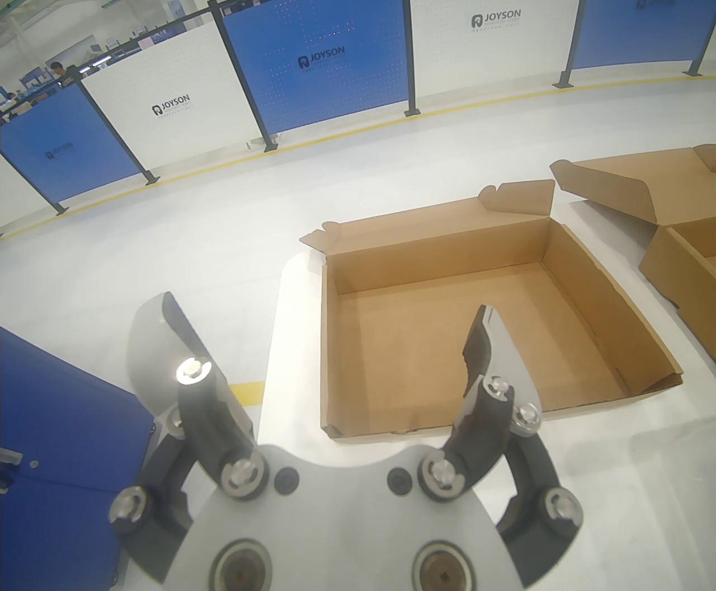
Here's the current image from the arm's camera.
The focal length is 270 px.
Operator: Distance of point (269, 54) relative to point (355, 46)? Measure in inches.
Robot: 30.4
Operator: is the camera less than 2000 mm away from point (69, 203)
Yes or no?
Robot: No.
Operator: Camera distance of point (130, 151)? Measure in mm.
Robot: 2862
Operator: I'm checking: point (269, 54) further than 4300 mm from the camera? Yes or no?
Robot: No.
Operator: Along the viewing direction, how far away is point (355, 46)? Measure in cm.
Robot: 226.2
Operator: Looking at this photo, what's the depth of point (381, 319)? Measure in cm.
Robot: 37.2
